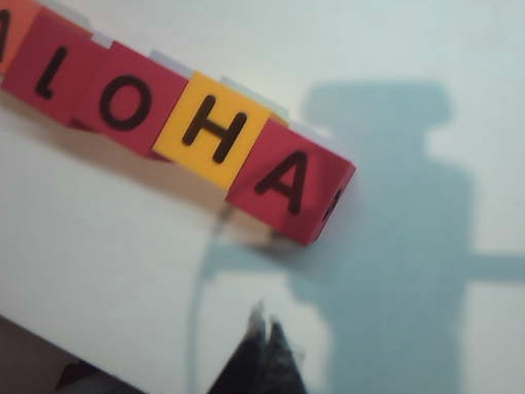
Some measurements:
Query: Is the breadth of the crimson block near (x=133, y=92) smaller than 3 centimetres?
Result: No.
